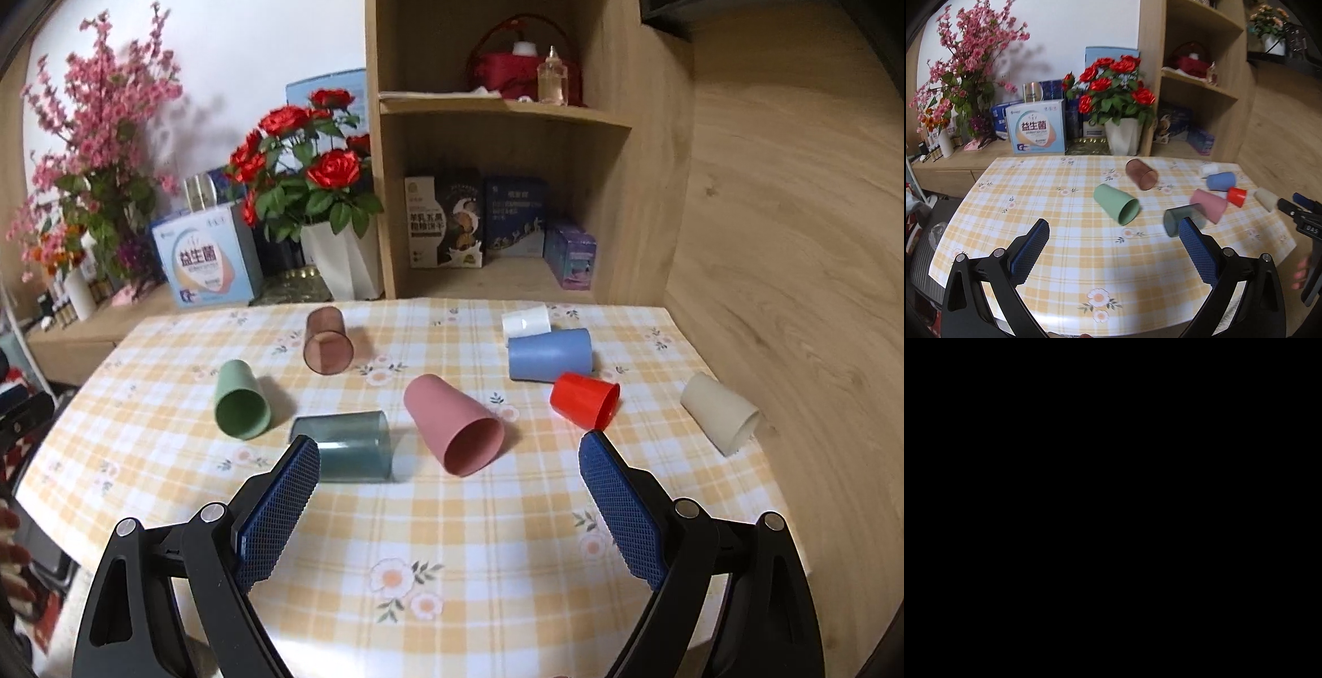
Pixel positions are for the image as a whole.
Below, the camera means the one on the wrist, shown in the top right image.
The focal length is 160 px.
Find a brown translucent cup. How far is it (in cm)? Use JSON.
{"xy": [1141, 174], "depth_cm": 45.1}
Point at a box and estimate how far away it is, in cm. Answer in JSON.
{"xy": [1036, 127], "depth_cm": 63.1}
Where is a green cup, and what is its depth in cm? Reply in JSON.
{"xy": [1116, 204], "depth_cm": 34.4}
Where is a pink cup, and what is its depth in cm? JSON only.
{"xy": [1209, 204], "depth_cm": 36.6}
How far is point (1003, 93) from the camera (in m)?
0.752
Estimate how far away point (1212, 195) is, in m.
0.380
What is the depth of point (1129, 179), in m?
0.527
